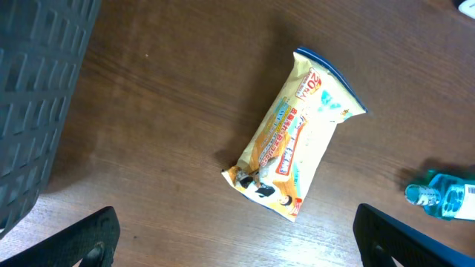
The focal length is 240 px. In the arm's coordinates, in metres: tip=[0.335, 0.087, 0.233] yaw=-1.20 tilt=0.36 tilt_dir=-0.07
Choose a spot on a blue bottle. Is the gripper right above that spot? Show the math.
Blue bottle: pixel (446, 197)
Going straight down, the gripper lands at: (210, 134)
Error right in the image ≈ 0.359 m
Error up in the image ≈ -0.099 m
Image right, in the arm's axes = (cos(yaw), sin(yaw)) = (cos(-1.20), sin(-1.20)) = (0.362, -0.932)
Image up, in the arm's axes = (-sin(yaw), cos(yaw)) = (0.932, 0.362)
Move = error right × image right + error up × image up = 0.359 × (0.362, -0.932) + (-0.099) × (0.932, 0.362) = (0.038, -0.370) m
Target = tip + move = (0.335, 0.087) + (0.038, -0.370) = (0.373, -0.283) m
Distance to move = √(0.038² + (-0.370)²) = 0.372 m
Lined up (within 0.02 m)? 0.372 ≥ 0.02, so no
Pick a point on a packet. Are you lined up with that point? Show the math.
Packet: pixel (272, 171)
Going straight down, the gripper lands at: (210, 134)
Error right in the image ≈ 0.073 m
Error up in the image ≈ -0.039 m
Image right, in the arm's axes = (cos(yaw), sin(yaw)) = (cos(-1.20), sin(-1.20)) = (0.362, -0.932)
Image up, in the arm's axes = (-sin(yaw), cos(yaw)) = (0.932, 0.362)
Move = error right × image right + error up × image up = 0.073 × (0.362, -0.932) + (-0.039) × (0.932, 0.362) = (-0.010, -0.082) m
Target = tip + move = (0.335, 0.087) + (-0.010, -0.082) = (0.325, 0.005) m
Distance to move = √((-0.010)² + (-0.082)²) = 0.083 m
Lined up (within 0.02 m)? 0.083 ≥ 0.02, so no
